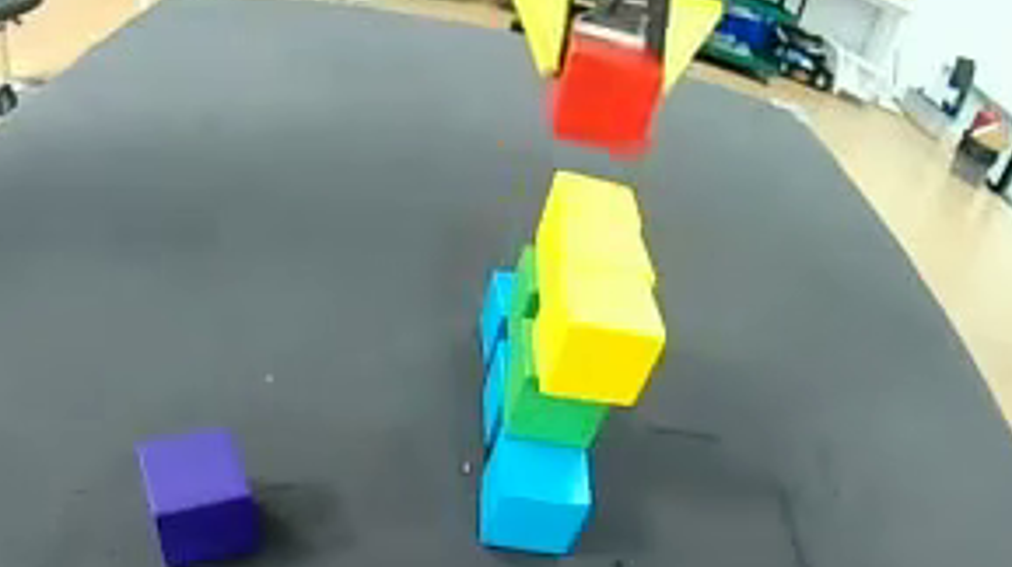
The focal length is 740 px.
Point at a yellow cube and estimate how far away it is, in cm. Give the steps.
Pixel: (604, 334)
Opposite edges: (592, 399), (606, 263)
Size in the image = sqrt((606 - 592)^2 + (399 - 263)^2) = 137 px
Real size ≈ 4.1 cm
Distance = focal length * real size / size in the image = 740 * 4.1 / 137 = 22.1 cm
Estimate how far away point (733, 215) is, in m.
0.476
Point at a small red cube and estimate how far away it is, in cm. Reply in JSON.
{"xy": [611, 78], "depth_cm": 20.9}
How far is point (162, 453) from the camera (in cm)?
21.6
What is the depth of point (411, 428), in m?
0.283
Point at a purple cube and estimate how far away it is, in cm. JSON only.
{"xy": [197, 488], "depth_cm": 21.0}
